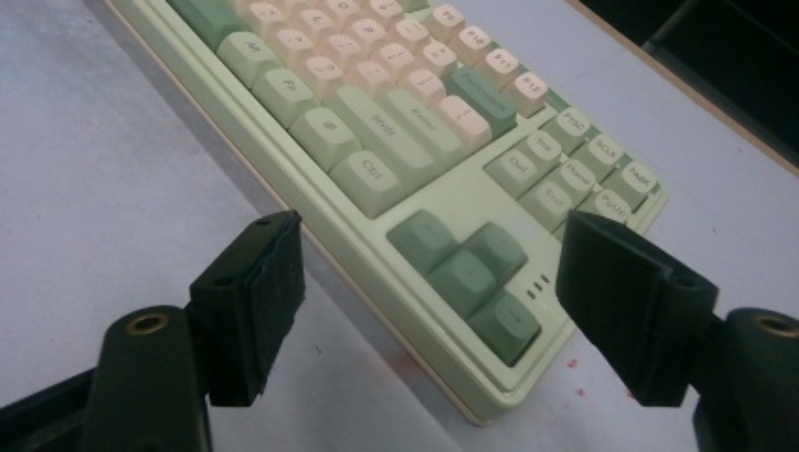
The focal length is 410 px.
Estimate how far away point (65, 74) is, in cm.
15.6
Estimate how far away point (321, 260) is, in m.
0.149
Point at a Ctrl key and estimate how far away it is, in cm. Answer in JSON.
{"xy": [362, 174], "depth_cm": 14.0}
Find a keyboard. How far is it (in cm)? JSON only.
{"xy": [406, 134], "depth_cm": 15.8}
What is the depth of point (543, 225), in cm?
16.2
